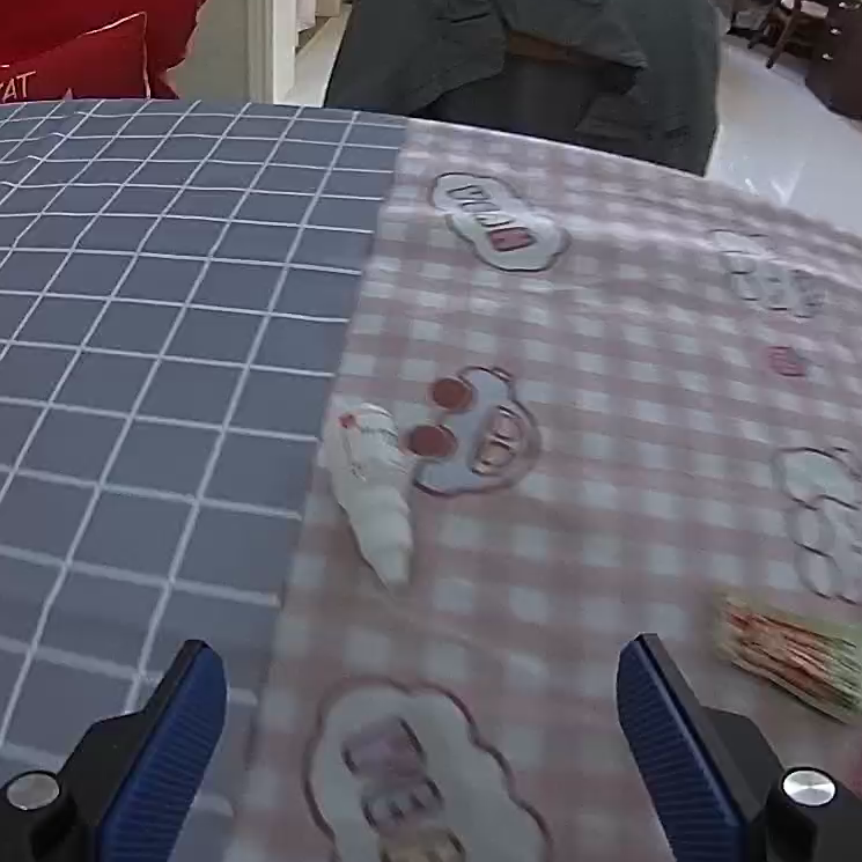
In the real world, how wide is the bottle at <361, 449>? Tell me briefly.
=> The width of the bottle at <361, 449> is 2.2 cm.
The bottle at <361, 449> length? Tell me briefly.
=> The longest side of the bottle at <361, 449> is approximately 5.9 cm.
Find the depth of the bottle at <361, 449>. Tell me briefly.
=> The bottle at <361, 449> is at a depth of 23.1 cm.
